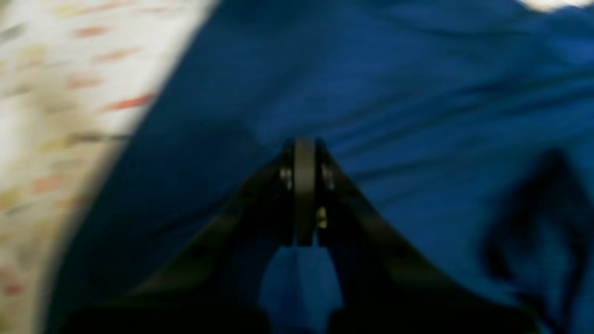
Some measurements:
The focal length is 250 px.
How far is pixel (476, 198) from me, looking through this camera?
=> approximately 15.2 cm
Depth estimate for the t-shirt seen at (394, 93), please.
=> approximately 16.3 cm
Estimate the camera's range to pixel (413, 121).
=> approximately 16.0 cm
How far is pixel (288, 62) from where the picture was taken?
=> approximately 16.7 cm
Is the separation between pixel (241, 253) and the camera under 3 cm? Return a boolean.
=> false
